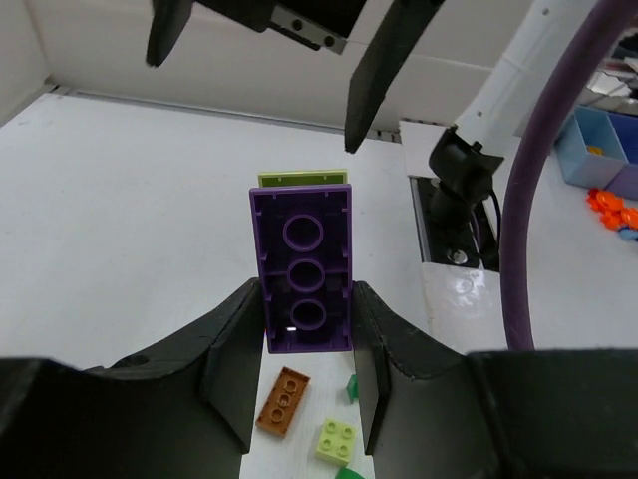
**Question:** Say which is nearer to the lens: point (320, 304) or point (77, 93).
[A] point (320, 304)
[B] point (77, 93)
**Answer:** A

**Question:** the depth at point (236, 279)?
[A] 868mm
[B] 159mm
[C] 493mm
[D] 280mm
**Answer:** C

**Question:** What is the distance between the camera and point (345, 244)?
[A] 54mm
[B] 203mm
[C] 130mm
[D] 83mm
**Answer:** C

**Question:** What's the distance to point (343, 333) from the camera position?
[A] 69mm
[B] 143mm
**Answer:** B

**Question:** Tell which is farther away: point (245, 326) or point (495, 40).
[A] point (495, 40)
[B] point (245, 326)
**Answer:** A

